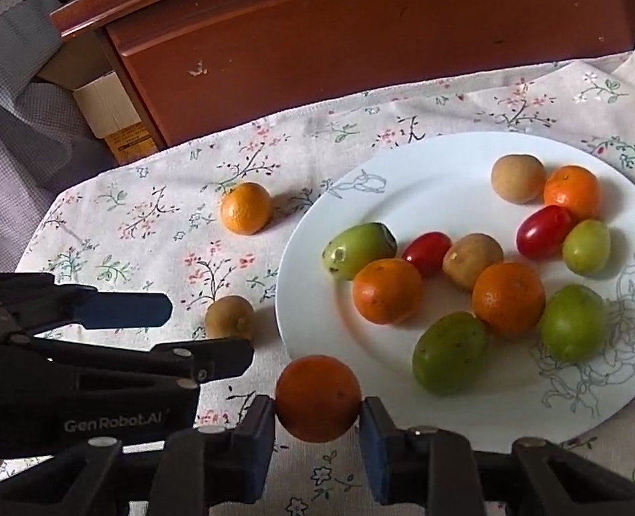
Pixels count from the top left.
| the spot at <579, 105> vs the spot at <596, 383> farther | The spot at <579, 105> |
| the spot at <629, 168> z-depth | 254 millimeters |
| distance camera to the spot at <3, 314> | 170 millimeters |
| camera range to the spot at <393, 227> | 276 millimeters |
| the spot at <317, 164> minus the spot at <55, 416> depth | 225 millimeters |
